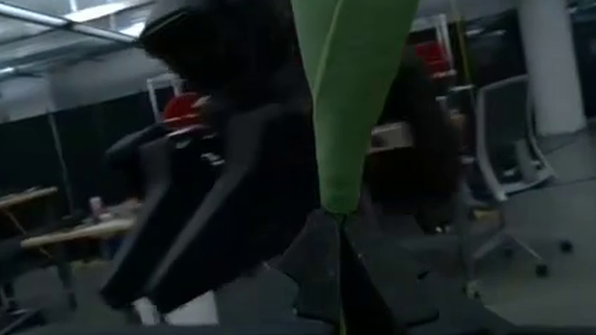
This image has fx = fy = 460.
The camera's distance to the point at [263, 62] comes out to 20.5 centimeters.
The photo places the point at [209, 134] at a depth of 22.7 centimeters.
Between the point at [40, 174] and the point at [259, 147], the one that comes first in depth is the point at [259, 147].
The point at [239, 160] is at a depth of 17.6 centimeters.
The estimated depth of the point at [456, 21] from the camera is 472.6 centimeters.
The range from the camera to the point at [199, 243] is 16.4 centimeters.
